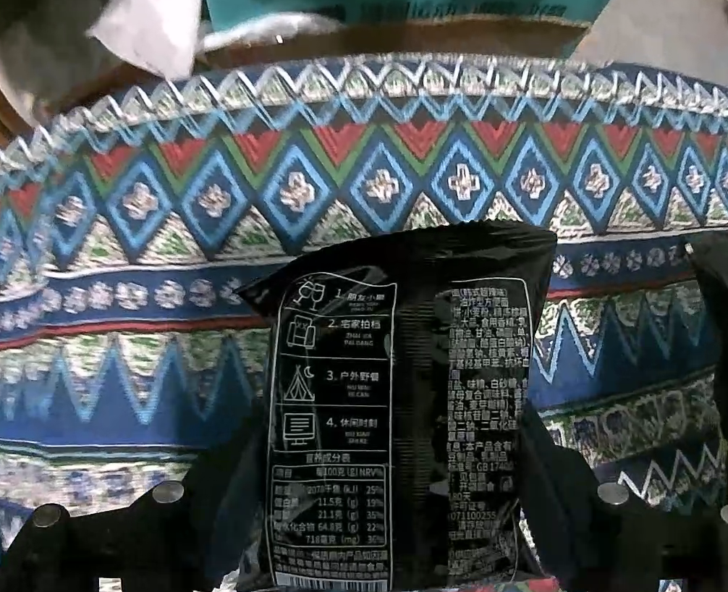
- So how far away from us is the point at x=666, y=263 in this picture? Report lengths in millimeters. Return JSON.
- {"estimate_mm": 189}
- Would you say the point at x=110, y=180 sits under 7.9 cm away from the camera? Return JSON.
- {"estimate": false}
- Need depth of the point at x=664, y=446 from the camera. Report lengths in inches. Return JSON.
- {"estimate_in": 6.7}
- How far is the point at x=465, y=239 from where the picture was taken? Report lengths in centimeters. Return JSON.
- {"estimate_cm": 11.4}
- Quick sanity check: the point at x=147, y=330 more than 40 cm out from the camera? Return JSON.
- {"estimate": false}
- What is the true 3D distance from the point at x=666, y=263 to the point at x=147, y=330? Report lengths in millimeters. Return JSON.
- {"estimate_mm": 246}
